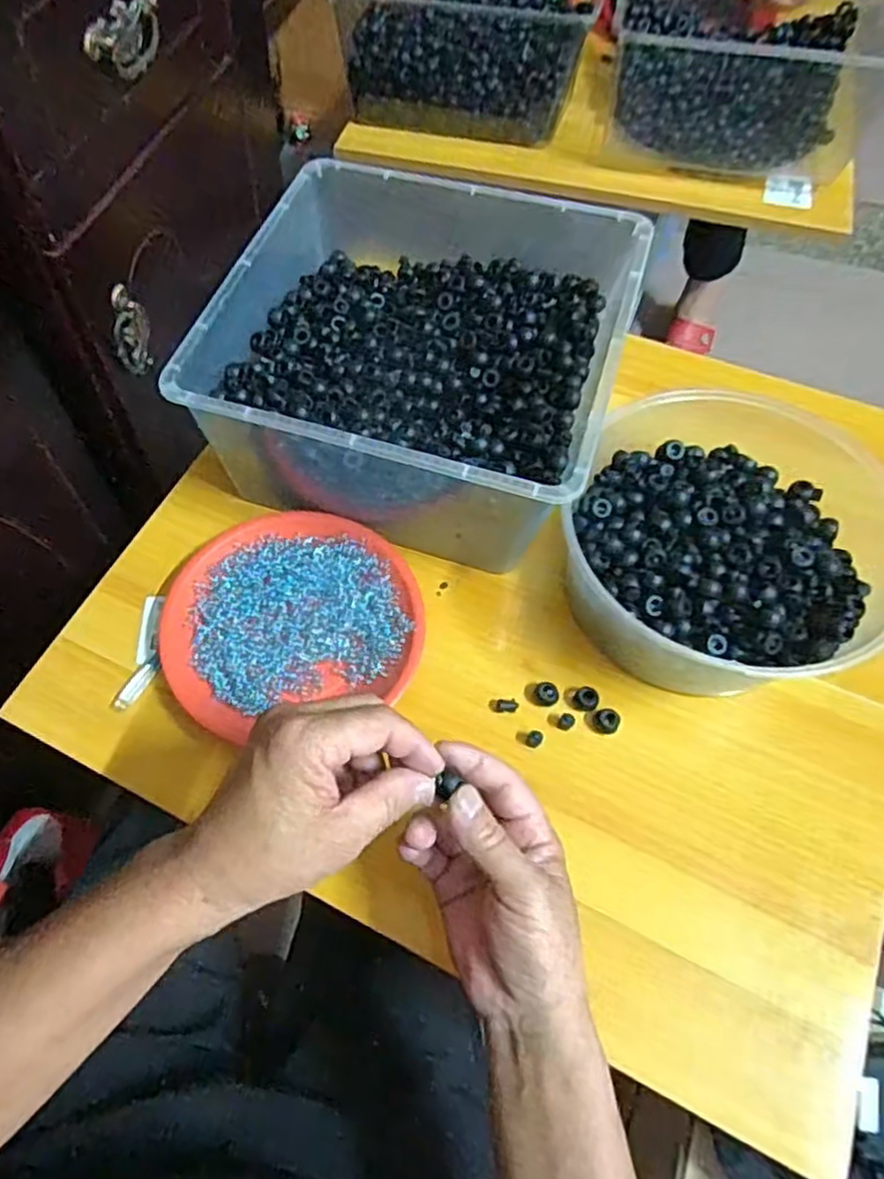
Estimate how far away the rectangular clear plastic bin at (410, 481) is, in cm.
58.2
